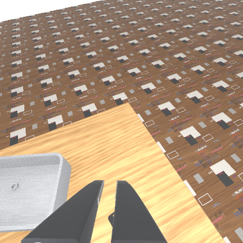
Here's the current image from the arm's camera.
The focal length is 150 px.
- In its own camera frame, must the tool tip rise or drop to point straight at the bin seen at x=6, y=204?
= down
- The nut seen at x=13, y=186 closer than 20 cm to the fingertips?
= No.
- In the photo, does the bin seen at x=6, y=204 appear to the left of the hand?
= Yes.
